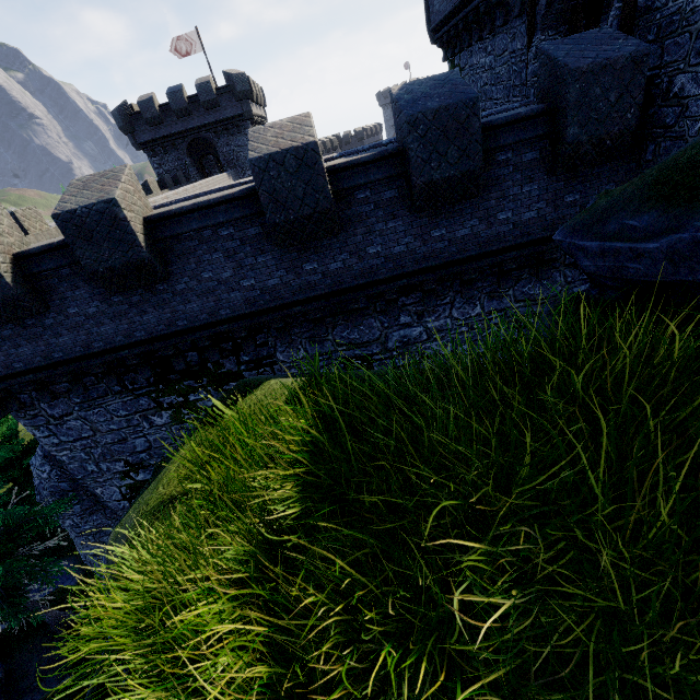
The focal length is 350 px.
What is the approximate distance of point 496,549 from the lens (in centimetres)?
160

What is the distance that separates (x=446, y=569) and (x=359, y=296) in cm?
723

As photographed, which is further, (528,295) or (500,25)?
(500,25)

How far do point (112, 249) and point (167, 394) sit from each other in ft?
15.2

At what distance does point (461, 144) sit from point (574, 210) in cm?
333

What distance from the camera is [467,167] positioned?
6.81 meters

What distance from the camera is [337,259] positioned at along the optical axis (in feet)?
26.5

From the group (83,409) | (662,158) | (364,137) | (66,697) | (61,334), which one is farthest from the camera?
(364,137)

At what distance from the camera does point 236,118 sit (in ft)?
100

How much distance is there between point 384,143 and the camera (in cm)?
1043

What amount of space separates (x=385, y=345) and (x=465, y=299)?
2.47 m

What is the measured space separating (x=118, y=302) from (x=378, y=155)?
6738mm

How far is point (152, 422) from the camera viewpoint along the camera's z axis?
35.3 ft

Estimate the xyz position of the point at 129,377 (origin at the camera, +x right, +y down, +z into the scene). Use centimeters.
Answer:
(-622, 79, 988)

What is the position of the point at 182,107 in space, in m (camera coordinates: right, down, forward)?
(-14.06, -20.29, 29.31)

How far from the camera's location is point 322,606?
1.81 metres

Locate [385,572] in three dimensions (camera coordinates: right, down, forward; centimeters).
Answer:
(19, 121, 190)

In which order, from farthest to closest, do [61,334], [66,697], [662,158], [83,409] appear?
[83,409]
[61,334]
[662,158]
[66,697]

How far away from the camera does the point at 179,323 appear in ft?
28.2

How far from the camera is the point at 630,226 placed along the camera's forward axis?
4160 mm

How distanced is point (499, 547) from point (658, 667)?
72 centimetres

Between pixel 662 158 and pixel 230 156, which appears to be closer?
pixel 662 158
